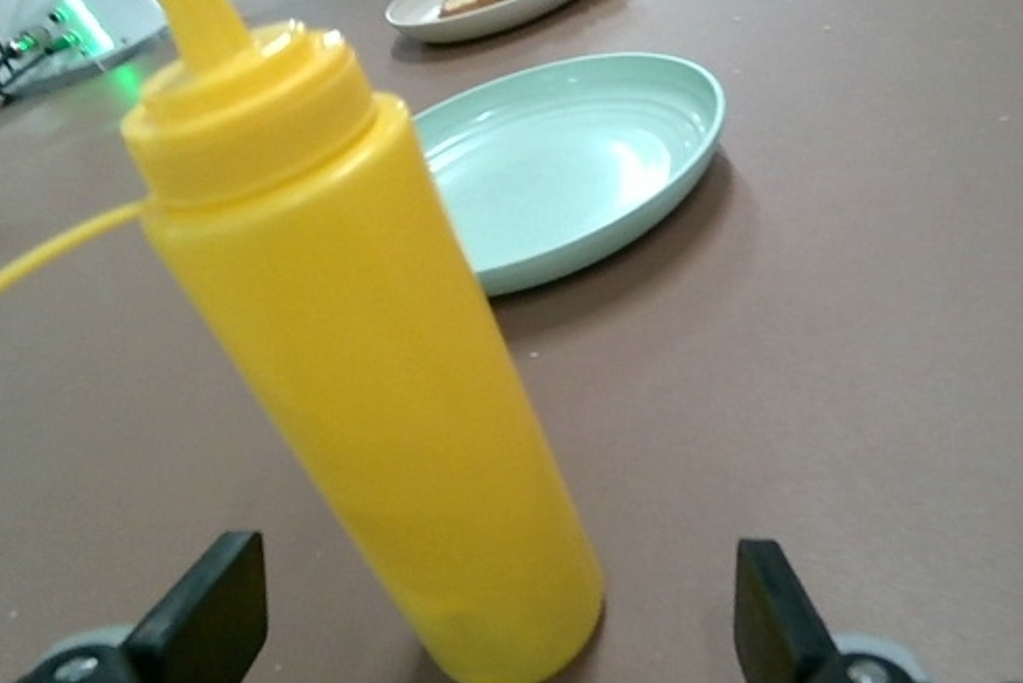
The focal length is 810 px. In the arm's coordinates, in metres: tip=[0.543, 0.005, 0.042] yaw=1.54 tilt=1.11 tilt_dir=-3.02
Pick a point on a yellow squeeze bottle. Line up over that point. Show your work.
Yellow squeeze bottle: at (360, 364)
Where the gripper would land: (508, 555)
Error right in the picture ≈ -0.004 m
Error up in the picture ≈ -0.003 m
Picture right, in the arm's axes = (cos(yaw), sin(yaw)) = (cos(1.54), sin(1.54)) = (0.031, 1.000)
Picture up, in the arm's axes = (-sin(yaw), cos(yaw)) = (-1.000, 0.031)
Move = error right × picture right + error up × picture up = -0.004 × (0.031, 1.000) + (-0.003) × (-1.000, 0.031) = (0.003, -0.004) m
Target = tip + move = (0.543, 0.005) + (0.003, -0.004) = (0.546, 0.001) m
Length of the move = √(0.003² + (-0.004)²) = 0.005 m
Lined up already (within 0.02 m)? 0.005 < 0.02, so yes
